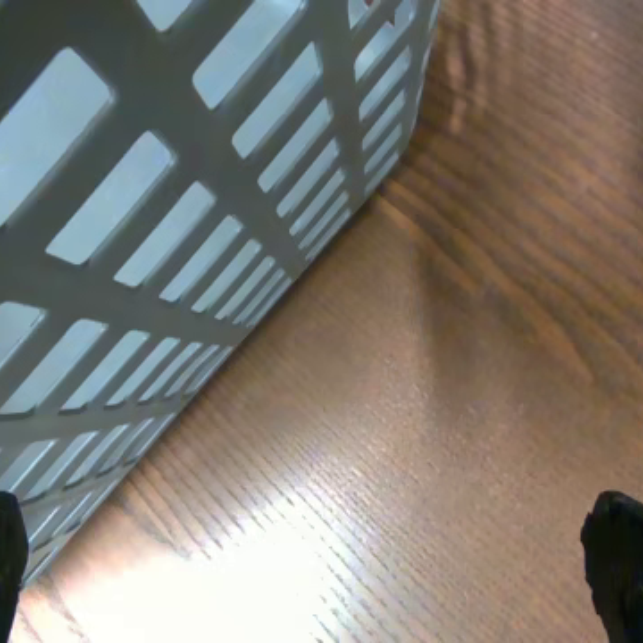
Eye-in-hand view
From the tips of the fingers, how far is it to the grey basket located at (54,181)? Reply in plain English. Distance from the fingertips to the grey basket located at (54,181): 0.065m.
